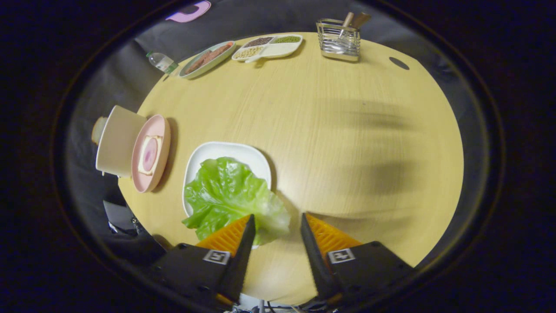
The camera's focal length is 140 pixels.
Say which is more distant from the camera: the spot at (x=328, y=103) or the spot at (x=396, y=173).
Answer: spot at (x=328, y=103)
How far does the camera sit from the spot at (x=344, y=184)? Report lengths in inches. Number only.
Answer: 6.4
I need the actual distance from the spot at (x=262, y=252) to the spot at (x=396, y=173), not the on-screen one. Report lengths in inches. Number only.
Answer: 8.9
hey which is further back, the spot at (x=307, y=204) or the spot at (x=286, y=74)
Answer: spot at (x=286, y=74)
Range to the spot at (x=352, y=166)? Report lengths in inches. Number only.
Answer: 6.5
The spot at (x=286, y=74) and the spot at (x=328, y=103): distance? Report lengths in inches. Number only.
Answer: 4.2
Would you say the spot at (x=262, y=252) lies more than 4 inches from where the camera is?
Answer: yes
